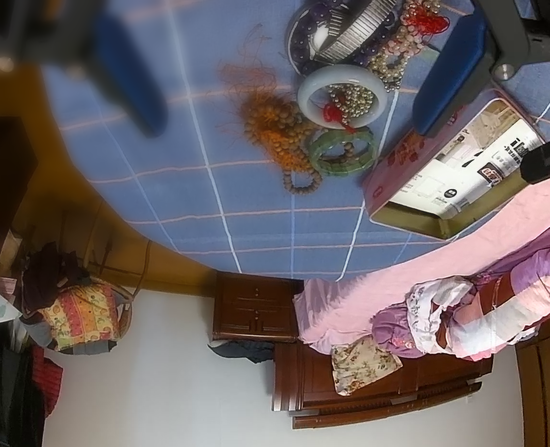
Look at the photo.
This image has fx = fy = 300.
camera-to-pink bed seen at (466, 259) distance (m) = 0.834
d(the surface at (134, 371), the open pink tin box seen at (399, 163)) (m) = 2.196
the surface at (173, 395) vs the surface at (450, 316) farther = surface at (173, 395)
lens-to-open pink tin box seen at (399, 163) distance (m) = 0.270
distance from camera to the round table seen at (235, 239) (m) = 0.428
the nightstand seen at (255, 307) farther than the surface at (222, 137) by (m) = 1.514
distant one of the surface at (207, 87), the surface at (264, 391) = surface at (264, 391)
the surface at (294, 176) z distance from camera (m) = 0.324
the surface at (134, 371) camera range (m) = 1.759
